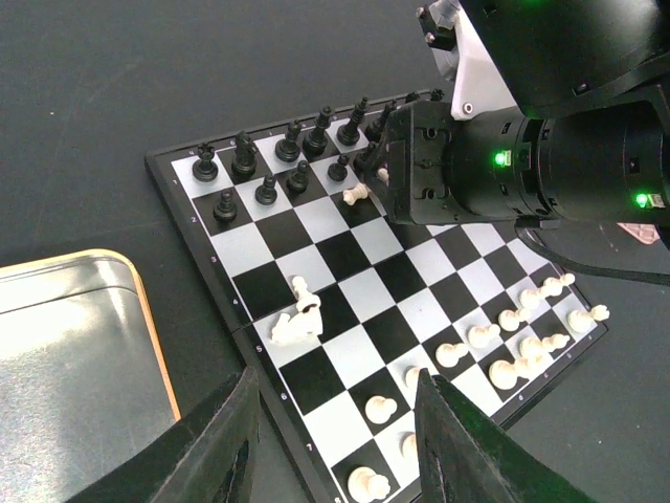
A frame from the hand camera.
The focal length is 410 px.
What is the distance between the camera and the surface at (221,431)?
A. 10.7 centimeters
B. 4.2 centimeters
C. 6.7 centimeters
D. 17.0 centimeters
C

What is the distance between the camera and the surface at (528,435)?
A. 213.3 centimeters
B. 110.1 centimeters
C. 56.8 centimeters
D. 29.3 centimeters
D

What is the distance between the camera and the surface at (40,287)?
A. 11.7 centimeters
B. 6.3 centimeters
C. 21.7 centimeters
C

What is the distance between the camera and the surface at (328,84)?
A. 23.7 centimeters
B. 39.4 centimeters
B

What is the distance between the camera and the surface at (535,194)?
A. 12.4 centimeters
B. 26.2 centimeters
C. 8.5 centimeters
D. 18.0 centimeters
D

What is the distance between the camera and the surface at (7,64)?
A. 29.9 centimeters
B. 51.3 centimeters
A

